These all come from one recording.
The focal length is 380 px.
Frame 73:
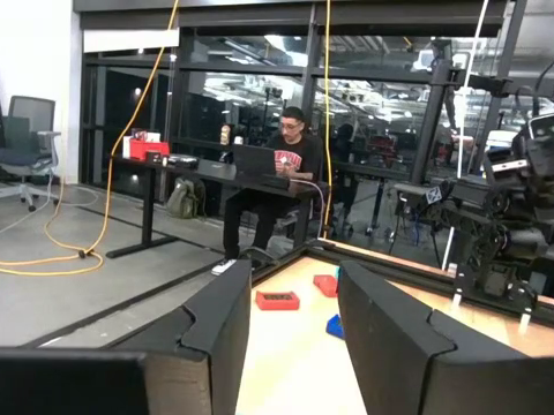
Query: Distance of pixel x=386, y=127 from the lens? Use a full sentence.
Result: Seen from the camera, pixel x=386, y=127 lies at a depth of 3.74 meters.
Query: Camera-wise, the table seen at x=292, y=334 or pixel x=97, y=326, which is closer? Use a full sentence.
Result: The table seen at x=292, y=334 and pixel x=97, y=326 differ in depth, and the closer of them is the table seen at x=292, y=334.
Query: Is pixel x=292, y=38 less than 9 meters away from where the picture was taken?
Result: Yes
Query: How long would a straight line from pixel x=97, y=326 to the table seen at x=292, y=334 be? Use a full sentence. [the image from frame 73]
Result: From pixel x=97, y=326 to the table seen at x=292, y=334 it is 1.75 meters.
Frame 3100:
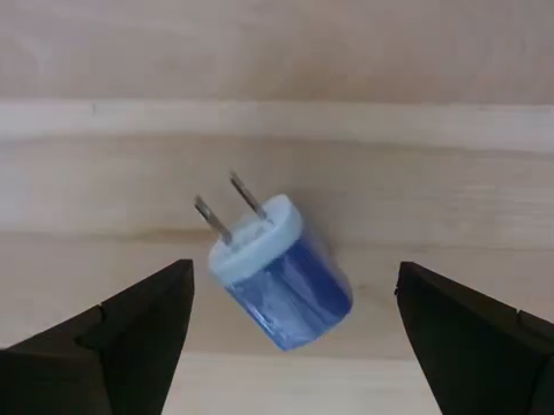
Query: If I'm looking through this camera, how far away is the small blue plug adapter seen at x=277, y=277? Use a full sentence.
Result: Measured from the camera, the small blue plug adapter seen at x=277, y=277 is 0.10 meters away.
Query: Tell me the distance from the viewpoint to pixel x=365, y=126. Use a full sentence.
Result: The distance from the camera to pixel x=365, y=126 is 0.12 meters.
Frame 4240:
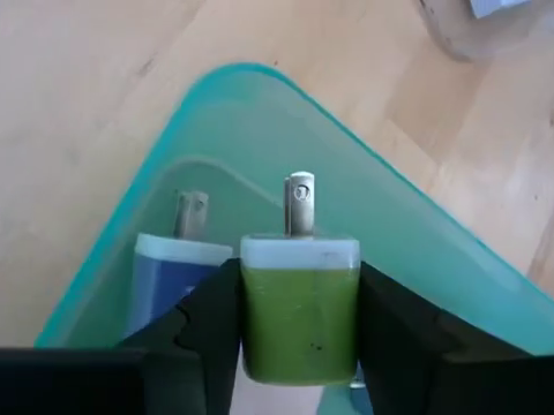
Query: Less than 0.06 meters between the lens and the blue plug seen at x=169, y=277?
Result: No
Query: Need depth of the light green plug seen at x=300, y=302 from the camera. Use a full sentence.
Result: Relative to the camera, the light green plug seen at x=300, y=302 sits at a depth of 0.08 meters.
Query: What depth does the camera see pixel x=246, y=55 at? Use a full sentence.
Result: The camera sees pixel x=246, y=55 at a depth of 0.16 meters.
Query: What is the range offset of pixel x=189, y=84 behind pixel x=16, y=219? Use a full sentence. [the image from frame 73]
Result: The depth of pixel x=189, y=84 minus the depth of pixel x=16, y=219 comes out to 0.98 meters.
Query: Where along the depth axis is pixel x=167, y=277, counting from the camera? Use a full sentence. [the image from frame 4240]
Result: Measured from the camera, pixel x=167, y=277 is 0.12 meters away.
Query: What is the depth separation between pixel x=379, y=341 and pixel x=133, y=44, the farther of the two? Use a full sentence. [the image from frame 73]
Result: Taking pixel x=379, y=341 as the reference, pixel x=133, y=44 is farther away by 4.17 meters.
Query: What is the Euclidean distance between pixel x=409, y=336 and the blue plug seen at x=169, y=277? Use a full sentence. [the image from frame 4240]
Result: The blue plug seen at x=169, y=277 lies at a distance from pixel x=409, y=336 of about 0.08 meters.
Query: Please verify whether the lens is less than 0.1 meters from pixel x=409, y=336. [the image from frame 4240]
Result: Yes
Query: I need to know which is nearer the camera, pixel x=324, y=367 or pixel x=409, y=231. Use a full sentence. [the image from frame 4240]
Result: Measured from the camera, the closer of pixel x=324, y=367 and pixel x=409, y=231 is pixel x=324, y=367.
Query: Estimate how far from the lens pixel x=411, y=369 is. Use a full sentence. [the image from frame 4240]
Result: The depth of pixel x=411, y=369 is 0.07 meters.
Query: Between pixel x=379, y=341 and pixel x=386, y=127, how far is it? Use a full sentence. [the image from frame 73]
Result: Between pixel x=386, y=127 and pixel x=379, y=341, the distance is 3.90 meters.
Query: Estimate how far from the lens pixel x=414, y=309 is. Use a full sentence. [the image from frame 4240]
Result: The range from the camera to pixel x=414, y=309 is 0.08 meters.
